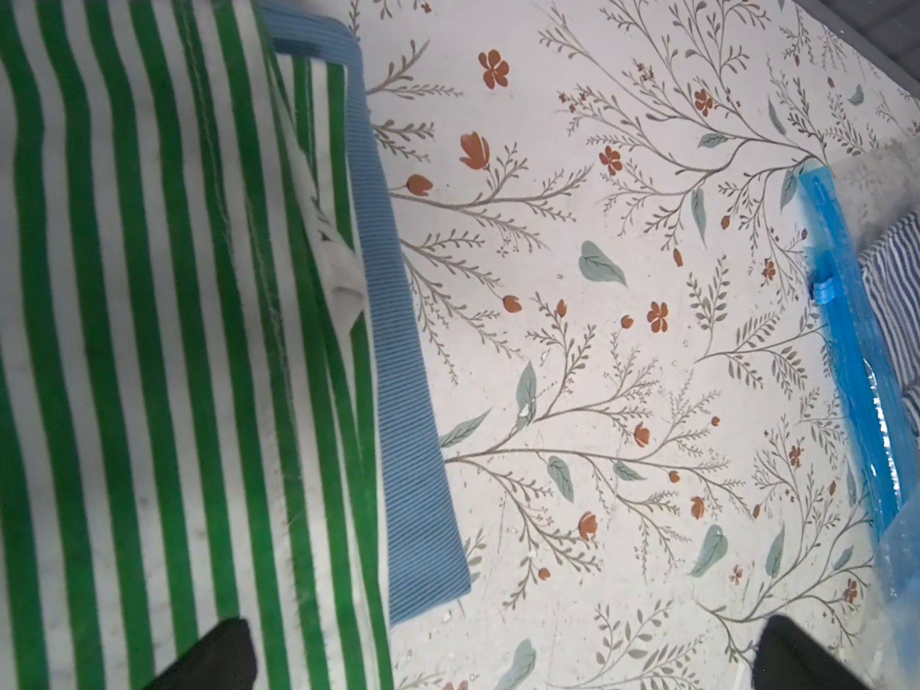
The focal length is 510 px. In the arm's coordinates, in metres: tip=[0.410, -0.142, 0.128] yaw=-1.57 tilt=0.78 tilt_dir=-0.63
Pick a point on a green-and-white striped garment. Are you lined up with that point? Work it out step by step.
Green-and-white striped garment: pixel (78, 451)
Going straight down, the gripper lands at: (388, 565)
Error right in the image ~ -0.074 m
Error up in the image ~ 0.033 m
Image right, in the arm's axes = (cos(yaw), sin(yaw)) = (cos(-1.57), sin(-1.57)) = (0.001, -1.000)
Image up, in the arm's axes = (-sin(yaw), cos(yaw)) = (1.000, 0.001)
Move = error right * image right + error up * image up = -0.074 * (0.001, -1.000) + 0.033 * (1.000, 0.001) = (0.033, 0.074) m
Target = tip + move = (0.410, -0.142) + (0.033, 0.074) = (0.443, -0.068) m
Length of the move = sqrt(0.033**2 + 0.074**2) = 0.081 m
Lined up (within 0.02 m)? 0.081 >= 0.02, so no
